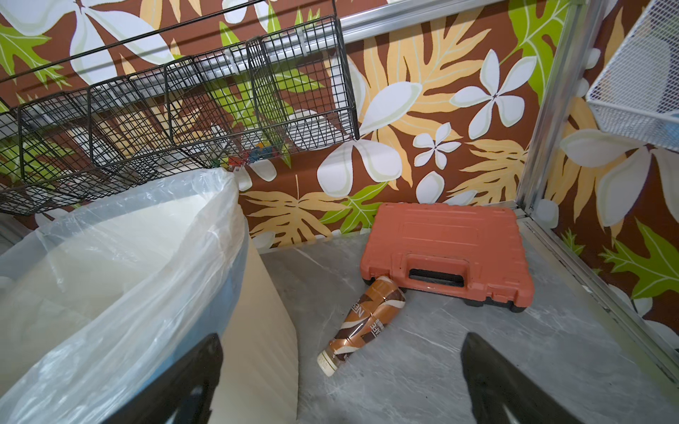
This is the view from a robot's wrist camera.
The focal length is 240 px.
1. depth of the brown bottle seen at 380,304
The brown bottle seen at 380,304 sits about 37.3 centimetres away.
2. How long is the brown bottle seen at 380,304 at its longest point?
Best guess, 16.3 centimetres.
